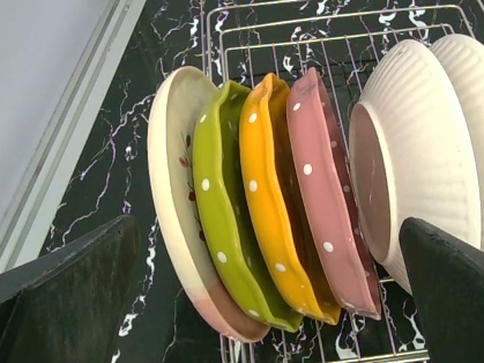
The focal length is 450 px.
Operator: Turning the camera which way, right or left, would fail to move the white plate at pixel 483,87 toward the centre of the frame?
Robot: left
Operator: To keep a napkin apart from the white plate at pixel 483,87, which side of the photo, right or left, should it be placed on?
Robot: left
